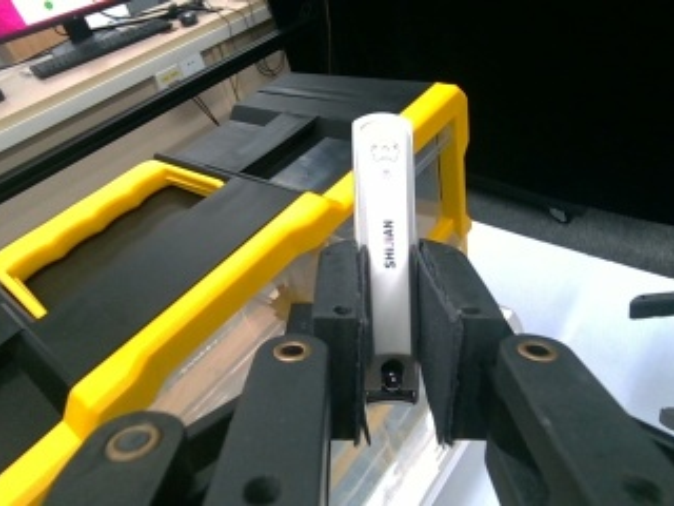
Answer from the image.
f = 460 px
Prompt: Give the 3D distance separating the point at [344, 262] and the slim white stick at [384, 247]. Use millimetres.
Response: 14 mm

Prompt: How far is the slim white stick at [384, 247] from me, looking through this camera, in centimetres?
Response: 11.1 cm

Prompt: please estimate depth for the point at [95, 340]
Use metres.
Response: 0.173 m

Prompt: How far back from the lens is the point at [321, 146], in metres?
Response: 0.270 m

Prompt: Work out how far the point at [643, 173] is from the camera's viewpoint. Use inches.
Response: 46.7 in

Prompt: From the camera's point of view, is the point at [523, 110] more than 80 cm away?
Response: Yes

